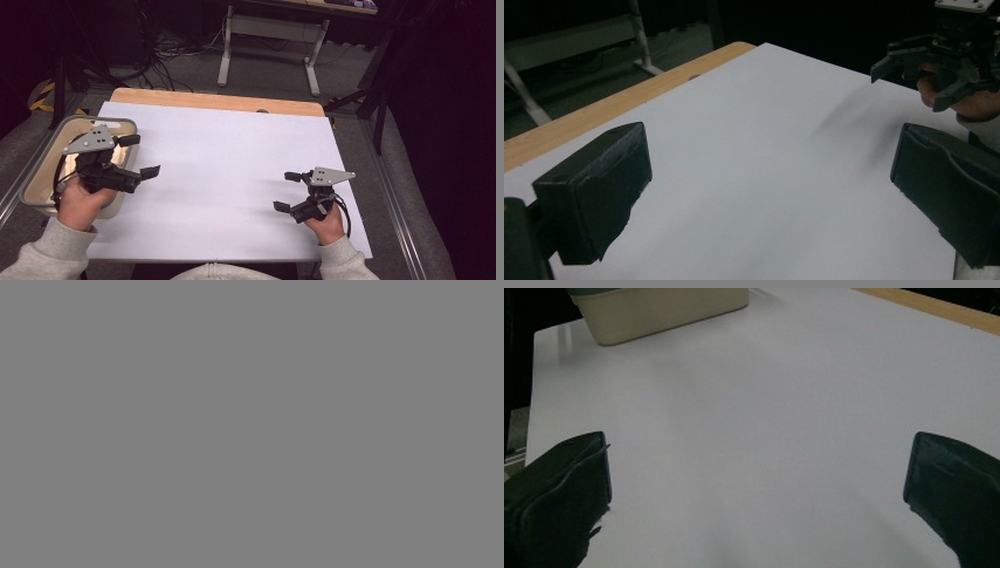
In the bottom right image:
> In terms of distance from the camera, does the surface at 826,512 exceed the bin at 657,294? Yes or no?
No.
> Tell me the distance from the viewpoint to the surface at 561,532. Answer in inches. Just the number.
2.4
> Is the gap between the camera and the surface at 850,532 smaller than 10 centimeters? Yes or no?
No.
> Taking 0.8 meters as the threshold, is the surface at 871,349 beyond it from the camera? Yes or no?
No.
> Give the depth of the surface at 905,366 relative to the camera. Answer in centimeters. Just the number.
33.3
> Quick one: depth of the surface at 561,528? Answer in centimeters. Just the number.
6.1
